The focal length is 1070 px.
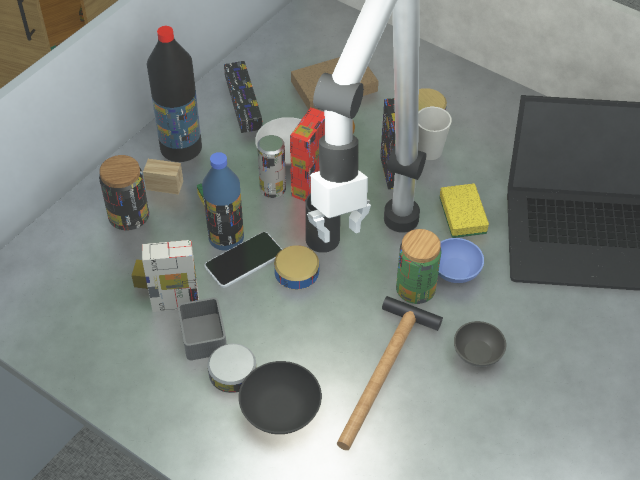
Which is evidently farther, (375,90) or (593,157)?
(375,90)

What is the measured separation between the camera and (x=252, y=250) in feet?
6.766

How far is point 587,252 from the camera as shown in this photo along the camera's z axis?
2.058m

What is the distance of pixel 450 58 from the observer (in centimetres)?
242.7

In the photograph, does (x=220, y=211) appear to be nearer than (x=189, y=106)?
Yes

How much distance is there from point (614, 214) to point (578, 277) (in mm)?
183

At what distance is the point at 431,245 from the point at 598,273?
1.164ft

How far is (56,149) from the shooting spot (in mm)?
2125

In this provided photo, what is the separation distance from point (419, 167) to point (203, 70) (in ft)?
2.281

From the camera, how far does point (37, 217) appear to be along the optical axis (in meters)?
2.177

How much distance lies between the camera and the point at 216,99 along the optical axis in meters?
2.339

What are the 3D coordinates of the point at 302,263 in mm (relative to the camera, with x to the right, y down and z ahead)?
(-33, 44, 2009)

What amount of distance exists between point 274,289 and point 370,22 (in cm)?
66.3

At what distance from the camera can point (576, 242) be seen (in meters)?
2.073

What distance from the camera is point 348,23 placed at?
250.3 centimetres

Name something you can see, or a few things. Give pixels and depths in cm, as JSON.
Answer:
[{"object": "bowl", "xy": [460, 260], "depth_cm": 205.5}, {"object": "phone", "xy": [243, 259], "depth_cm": 204.8}]

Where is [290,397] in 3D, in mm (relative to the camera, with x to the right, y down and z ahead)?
(-51, 274, 1862)

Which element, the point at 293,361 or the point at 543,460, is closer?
the point at 543,460
